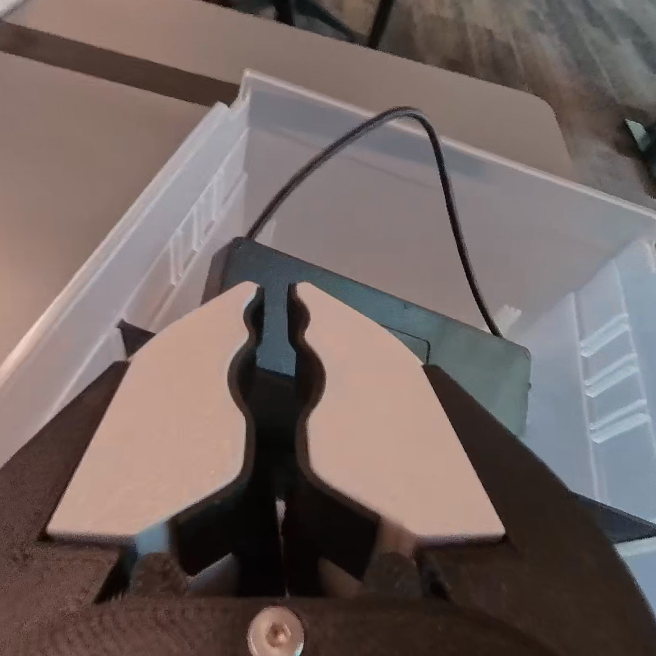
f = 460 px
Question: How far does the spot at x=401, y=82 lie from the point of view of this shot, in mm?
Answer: 475 mm

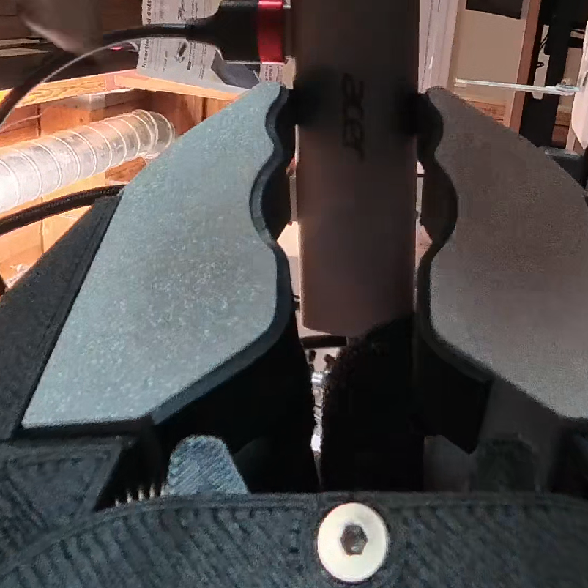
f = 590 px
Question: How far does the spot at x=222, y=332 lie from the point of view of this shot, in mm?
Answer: 77 mm

